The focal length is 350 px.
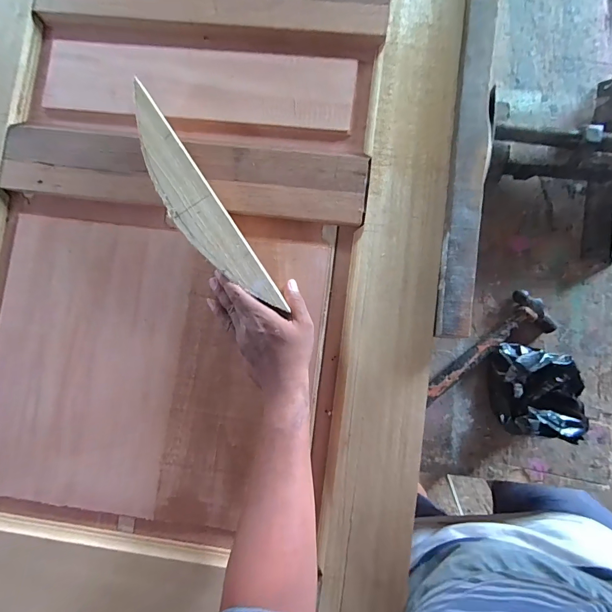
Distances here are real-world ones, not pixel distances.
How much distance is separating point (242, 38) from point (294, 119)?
160 millimetres

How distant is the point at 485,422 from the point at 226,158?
0.557m

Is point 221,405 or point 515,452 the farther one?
point 515,452

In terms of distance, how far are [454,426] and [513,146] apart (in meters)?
0.434

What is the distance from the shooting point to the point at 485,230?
1.908 feet

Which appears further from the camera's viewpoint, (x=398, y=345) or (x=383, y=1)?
(x=383, y=1)

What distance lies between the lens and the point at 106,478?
486 millimetres

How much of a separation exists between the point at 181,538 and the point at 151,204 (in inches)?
18.65

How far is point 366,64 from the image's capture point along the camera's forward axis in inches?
20.73

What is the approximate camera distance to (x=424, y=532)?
1.878 ft

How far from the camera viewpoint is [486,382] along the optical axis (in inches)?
21.75

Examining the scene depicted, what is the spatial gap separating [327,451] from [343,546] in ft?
0.390

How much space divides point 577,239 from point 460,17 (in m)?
0.380

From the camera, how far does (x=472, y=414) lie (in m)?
0.552

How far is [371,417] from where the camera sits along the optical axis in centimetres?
46.6

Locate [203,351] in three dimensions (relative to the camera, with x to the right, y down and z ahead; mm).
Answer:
(-145, 65, 497)

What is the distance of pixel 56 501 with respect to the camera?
18.90 inches

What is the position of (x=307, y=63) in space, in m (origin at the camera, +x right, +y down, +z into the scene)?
(0.003, -0.358, 0.519)

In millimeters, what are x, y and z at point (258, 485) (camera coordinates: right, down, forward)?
(-52, 195, 383)

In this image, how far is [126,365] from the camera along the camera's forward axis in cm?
49.7

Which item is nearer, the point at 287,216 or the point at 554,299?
the point at 287,216
